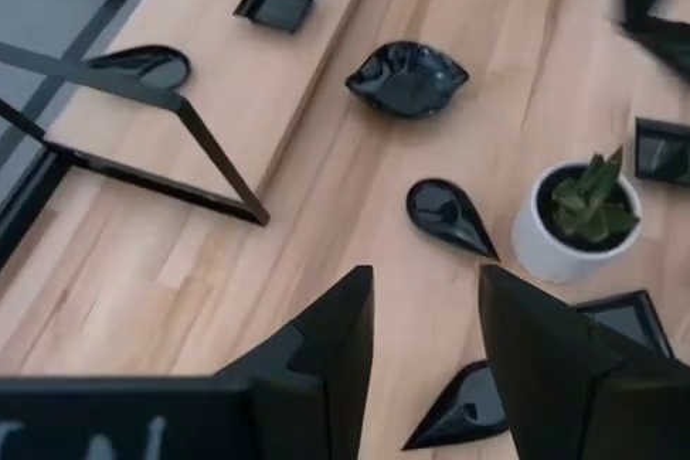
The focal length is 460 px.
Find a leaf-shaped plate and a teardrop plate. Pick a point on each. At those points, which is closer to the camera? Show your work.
Leaf-shaped plate: at (408, 79), depth ~ 41.5 cm
Teardrop plate: at (454, 217), depth ~ 37.7 cm
Compare the depths: 37.7 < 41.5
Answer: teardrop plate
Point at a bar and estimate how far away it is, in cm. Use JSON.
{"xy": [128, 87], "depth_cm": 23.3}
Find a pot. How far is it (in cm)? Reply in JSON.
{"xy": [575, 220], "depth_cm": 30.5}
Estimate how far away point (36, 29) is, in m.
1.602
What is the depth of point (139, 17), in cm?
43.0
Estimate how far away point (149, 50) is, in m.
0.400
